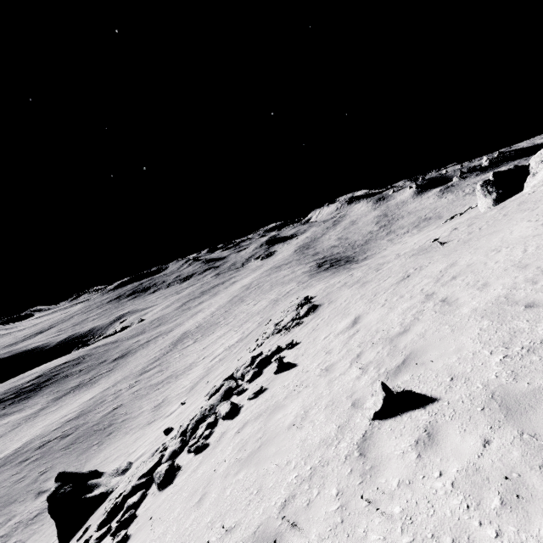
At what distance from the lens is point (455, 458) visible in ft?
11.6

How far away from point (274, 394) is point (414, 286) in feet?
24.8

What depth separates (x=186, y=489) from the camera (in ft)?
24.3

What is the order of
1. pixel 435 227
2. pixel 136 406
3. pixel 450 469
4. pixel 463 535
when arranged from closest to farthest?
pixel 463 535
pixel 450 469
pixel 136 406
pixel 435 227

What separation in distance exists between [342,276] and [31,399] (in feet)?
179

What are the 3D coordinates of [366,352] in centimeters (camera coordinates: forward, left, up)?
(812, -285, -242)

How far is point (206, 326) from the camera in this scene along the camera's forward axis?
1788 inches

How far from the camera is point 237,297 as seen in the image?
55594 millimetres

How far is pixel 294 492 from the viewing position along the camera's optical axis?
4660 mm

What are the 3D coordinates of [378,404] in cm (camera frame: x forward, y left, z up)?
(518, -205, -253)

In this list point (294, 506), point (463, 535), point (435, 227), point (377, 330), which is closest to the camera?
point (463, 535)

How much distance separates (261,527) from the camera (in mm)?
4395

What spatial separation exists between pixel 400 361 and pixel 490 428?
288cm

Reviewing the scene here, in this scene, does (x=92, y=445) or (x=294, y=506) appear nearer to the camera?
(x=294, y=506)

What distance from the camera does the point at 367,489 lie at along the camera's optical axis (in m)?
3.88

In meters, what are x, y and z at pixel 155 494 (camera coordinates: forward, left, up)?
(8.68, 3.70, -7.12)

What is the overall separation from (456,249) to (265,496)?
47.9 ft

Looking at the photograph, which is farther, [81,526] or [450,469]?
[81,526]

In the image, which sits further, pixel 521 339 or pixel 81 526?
pixel 81 526

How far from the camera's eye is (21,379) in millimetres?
57750

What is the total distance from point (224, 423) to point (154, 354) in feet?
128

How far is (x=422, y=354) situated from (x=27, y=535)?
21865 millimetres

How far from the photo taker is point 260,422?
26.5 ft
